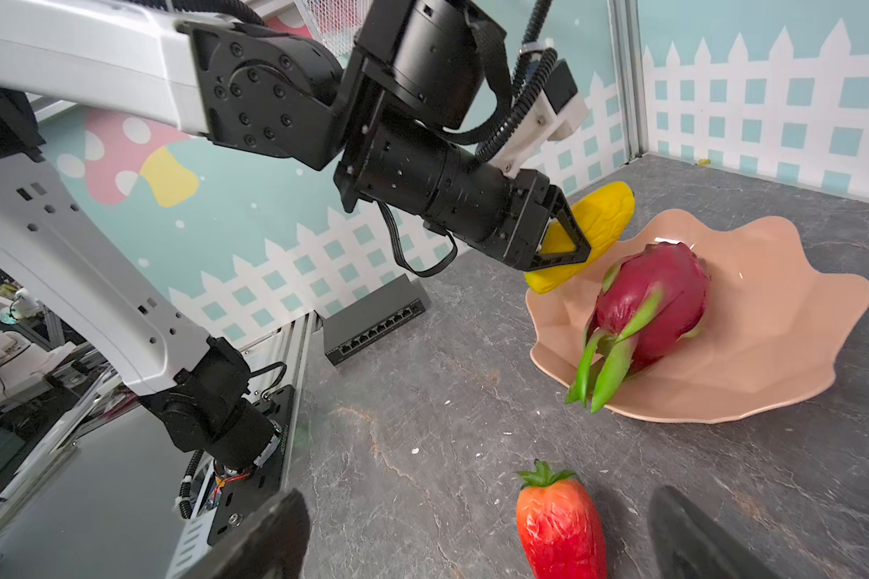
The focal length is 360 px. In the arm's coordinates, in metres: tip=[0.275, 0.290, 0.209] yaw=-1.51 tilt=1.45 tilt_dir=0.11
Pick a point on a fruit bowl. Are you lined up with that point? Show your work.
Fruit bowl: at (780, 312)
Spot straight below the gripper: below the image
Error right in the image ≈ 0.217 m
Error up in the image ≈ 0.195 m
Image right, in the arm's axes = (cos(yaw), sin(yaw)) = (cos(-1.51), sin(-1.51)) = (0.061, -0.998)
Image up, in the arm's axes = (-sin(yaw), cos(yaw)) = (0.998, 0.061)
Move = error right × image right + error up × image up = 0.217 × (0.061, -0.998) + 0.195 × (0.998, 0.061) = (0.208, -0.205) m
Goal = tip + move = (0.275, 0.290) + (0.208, -0.205) = (0.483, 0.085) m
Length of the move = √(0.208² + (-0.205)²) = 0.292 m
Lined up (within 0.02 m)? 0.292 ≥ 0.02, so no
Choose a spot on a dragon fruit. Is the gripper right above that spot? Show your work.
Dragon fruit: at (651, 302)
Spot straight below the gripper: below the image
Error right in the image ≈ 0.113 m
Error up in the image ≈ 0.188 m
Image right, in the arm's axes = (cos(yaw), sin(yaw)) = (cos(-1.51), sin(-1.51)) = (0.061, -0.998)
Image up, in the arm's axes = (-sin(yaw), cos(yaw)) = (0.998, 0.061)
Move = error right × image right + error up × image up = 0.113 × (0.061, -0.998) + 0.188 × (0.998, 0.061) = (0.195, -0.101) m
Goal = tip + move = (0.275, 0.290) + (0.195, -0.101) = (0.470, 0.189) m
Length of the move = √(0.195² + (-0.101)²) = 0.220 m
Lined up (within 0.02 m)? 0.220 ≥ 0.02, so no
